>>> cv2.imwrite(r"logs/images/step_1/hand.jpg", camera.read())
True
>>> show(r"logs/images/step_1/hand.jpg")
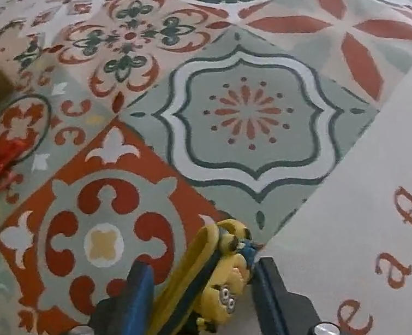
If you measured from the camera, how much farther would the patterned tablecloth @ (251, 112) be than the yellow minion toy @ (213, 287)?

Measured from the camera, the patterned tablecloth @ (251, 112) sits behind the yellow minion toy @ (213, 287) by 6.5 centimeters.

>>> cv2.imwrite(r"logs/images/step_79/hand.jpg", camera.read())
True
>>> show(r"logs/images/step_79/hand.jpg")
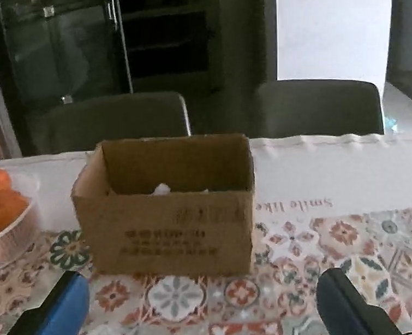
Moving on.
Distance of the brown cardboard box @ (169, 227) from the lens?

Seen from the camera, the brown cardboard box @ (169, 227) lies at a depth of 41.8 centimeters.

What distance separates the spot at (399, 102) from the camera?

From where the picture was taken, the spot at (399, 102) is about 287.2 centimeters away.

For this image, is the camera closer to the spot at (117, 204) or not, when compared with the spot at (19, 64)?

Yep.

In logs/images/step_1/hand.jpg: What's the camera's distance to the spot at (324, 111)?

The distance from the camera to the spot at (324, 111) comes out to 15.6 centimeters.

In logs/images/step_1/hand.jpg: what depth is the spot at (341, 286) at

The camera depth at the spot at (341, 286) is 11.8 centimeters.

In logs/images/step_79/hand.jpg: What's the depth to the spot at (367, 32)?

The z-distance from the camera to the spot at (367, 32) is 142.3 centimeters.

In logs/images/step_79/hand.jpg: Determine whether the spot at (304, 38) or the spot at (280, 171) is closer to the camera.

Comparing the spot at (304, 38) with the spot at (280, 171), the nearer to the camera is the spot at (280, 171).

